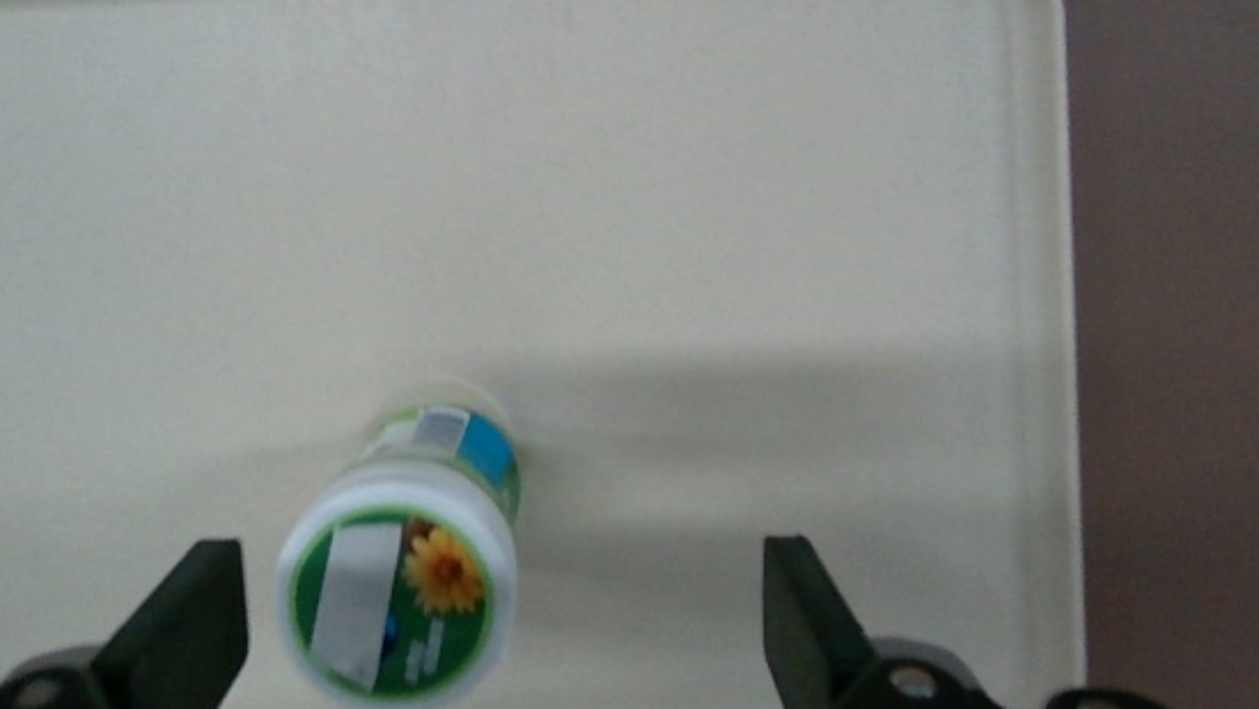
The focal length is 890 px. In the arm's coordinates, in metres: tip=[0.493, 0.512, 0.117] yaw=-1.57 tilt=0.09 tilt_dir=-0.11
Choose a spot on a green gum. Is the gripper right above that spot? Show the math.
Green gum: at (402, 579)
Spot straight below the gripper: (531, 395)
Gap right in the picture ≈ -0.025 m
Gap up in the picture ≈ -0.019 m
Picture right, in the arm's axes = (cos(yaw), sin(yaw)) = (cos(-1.57), sin(-1.57)) = (0.001, -1.000)
Picture up, in the arm's axes = (-sin(yaw), cos(yaw)) = (1.000, 0.001)
Move = gap right × picture right + gap up × picture up = -0.025 × (0.001, -1.000) + (-0.019) × (1.000, 0.001) = (-0.019, 0.025) m
Target = tip + move = (0.493, 0.512) + (-0.019, 0.025) = (0.474, 0.537) m
Length of the move = √((-0.019)² + 0.025²) = 0.031 m
Lined up (within 0.02 m)? 0.031 ≥ 0.02, so no
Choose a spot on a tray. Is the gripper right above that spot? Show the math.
Tray: at (737, 196)
Spot straight below the gripper: (531, 395)
Gap right in the picture ≈ 0.065 m
Gap up in the picture ≈ 0.061 m
Picture right, in the arm's axes = (cos(yaw), sin(yaw)) = (cos(-1.57), sin(-1.57)) = (0.001, -1.000)
Picture up, in the arm's axes = (-sin(yaw), cos(yaw)) = (1.000, 0.001)
Move = gap right × picture right + gap up × picture up = 0.065 × (0.001, -1.000) + 0.061 × (1.000, 0.001) = (0.061, -0.065) m
Target = tip + move = (0.493, 0.512) + (0.061, -0.065) = (0.554, 0.447) m
Length of the move = √(0.061² + (-0.065)²) = 0.089 m
Lined up (within 0.02 m)? 0.089 ≥ 0.02, so no
